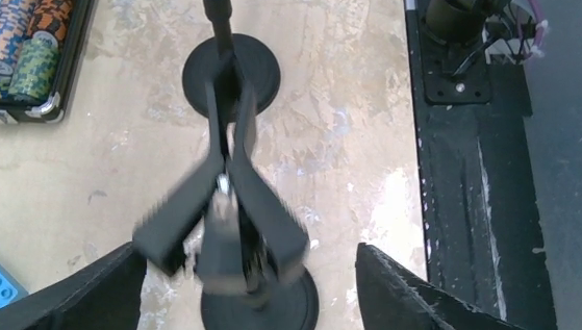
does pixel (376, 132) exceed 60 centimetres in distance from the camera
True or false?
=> false
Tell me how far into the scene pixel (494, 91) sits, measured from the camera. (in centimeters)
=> about 49.8 centimetres
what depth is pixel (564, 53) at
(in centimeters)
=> about 51.7 centimetres
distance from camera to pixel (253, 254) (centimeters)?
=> about 12.8 centimetres
